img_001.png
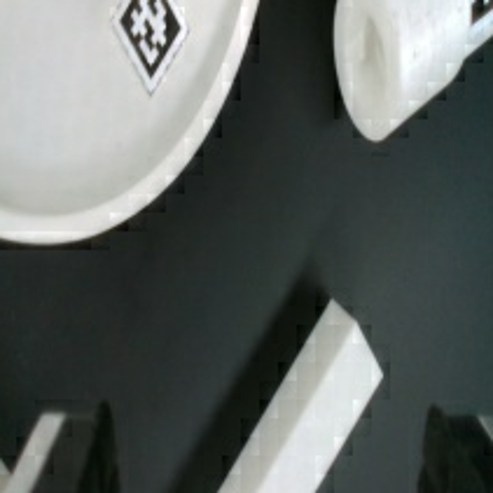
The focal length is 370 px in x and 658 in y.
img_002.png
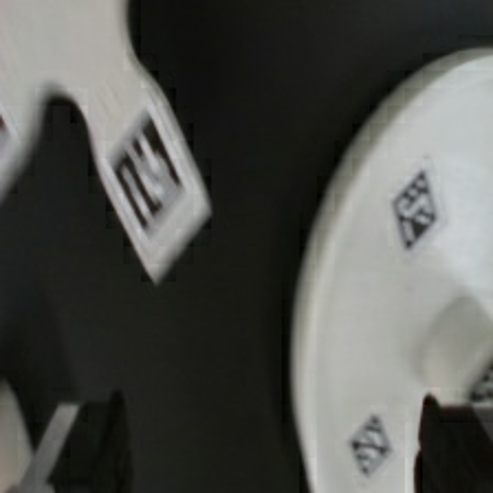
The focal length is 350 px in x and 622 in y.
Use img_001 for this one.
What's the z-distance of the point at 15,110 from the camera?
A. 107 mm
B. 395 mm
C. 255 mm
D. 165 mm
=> D.
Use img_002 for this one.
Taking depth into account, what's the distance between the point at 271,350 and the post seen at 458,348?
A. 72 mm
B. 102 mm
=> B.
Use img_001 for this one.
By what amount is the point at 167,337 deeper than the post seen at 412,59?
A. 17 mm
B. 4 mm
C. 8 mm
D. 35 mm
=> D.
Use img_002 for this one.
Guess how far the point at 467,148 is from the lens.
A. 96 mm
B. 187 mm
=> B.
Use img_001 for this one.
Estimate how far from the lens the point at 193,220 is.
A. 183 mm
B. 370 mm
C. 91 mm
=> A.
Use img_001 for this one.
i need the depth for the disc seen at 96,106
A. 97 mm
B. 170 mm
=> B.
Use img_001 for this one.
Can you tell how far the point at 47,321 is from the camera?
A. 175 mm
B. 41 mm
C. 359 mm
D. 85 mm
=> A.
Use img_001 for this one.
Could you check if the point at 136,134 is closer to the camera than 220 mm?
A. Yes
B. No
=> A.
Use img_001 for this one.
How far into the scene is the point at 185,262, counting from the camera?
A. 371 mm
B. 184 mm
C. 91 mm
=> B.
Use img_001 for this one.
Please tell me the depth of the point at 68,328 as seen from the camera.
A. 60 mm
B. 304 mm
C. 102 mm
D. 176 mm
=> D.
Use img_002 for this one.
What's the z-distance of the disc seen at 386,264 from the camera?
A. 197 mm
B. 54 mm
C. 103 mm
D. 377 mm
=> A.
